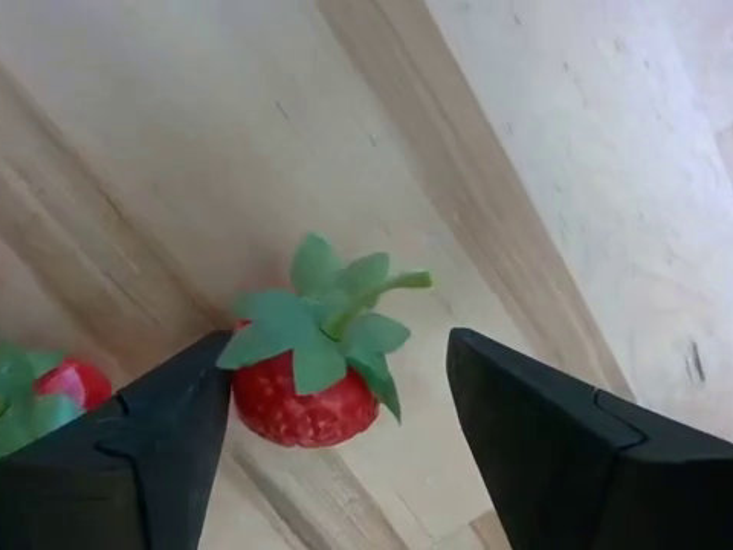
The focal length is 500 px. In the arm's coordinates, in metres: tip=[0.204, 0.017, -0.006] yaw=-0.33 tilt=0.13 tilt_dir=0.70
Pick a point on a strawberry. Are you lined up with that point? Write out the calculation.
Strawberry: pixel (307, 384)
Going straight down, the gripper lands at: (353, 359)
Offset right in the picture ≈ -0.011 m
Offset up in the picture ≈ -0.002 m
Picture right, in the arm's axes = (cos(yaw), sin(yaw)) = (cos(-0.33), sin(-0.33)) = (0.946, -0.324)
Picture up, in the arm's axes = (-sin(yaw), cos(yaw)) = (0.324, 0.946)
Move = offset right * picture right + offset up * picture up = -0.011 * (0.946, -0.324) + (-0.002) * (0.324, 0.946) = (-0.011, 0.002) m
New position = tip + move = (0.204, 0.017) + (-0.011, 0.002) = (0.193, 0.019) m
Distance to move = sqrt((-0.011)^2 + 0.002^2) = 0.011 m
Lined up (within 0.02 m)? 0.011 < 0.02, so yes
